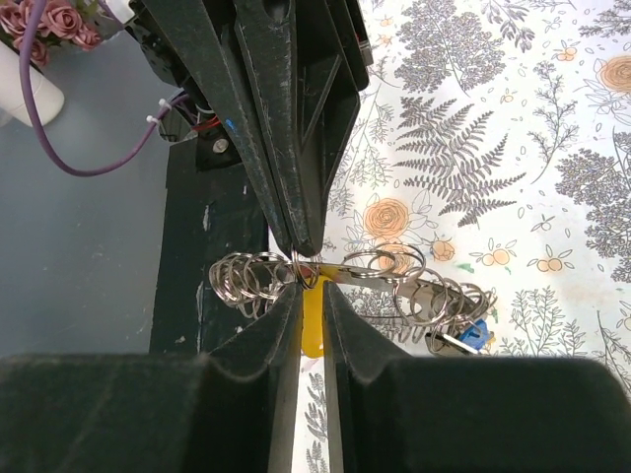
(1) Range to the blue key at pixel <476, 334>?
1: 0.07 meters
2: 0.03 meters
3: 0.13 meters
4: 0.27 meters
Solution: 4: 0.27 meters
(2) Which one is closer to the lens, the surface at <217, 125> or the surface at <325, 416>, in this image?
1: the surface at <217, 125>
2: the surface at <325, 416>
Solution: 2: the surface at <325, 416>
(3) distance from camera to the surface at <201, 173>?
1: 0.67 meters
2: 0.29 meters
3: 0.44 meters
Solution: 3: 0.44 meters
(4) Range to the surface at <7, 224>?
1: 0.38 meters
2: 0.53 meters
Solution: 2: 0.53 meters
(5) is the surface at <362, 53> further away than 0.26 meters from cam
1: No
2: Yes
Solution: 1: No
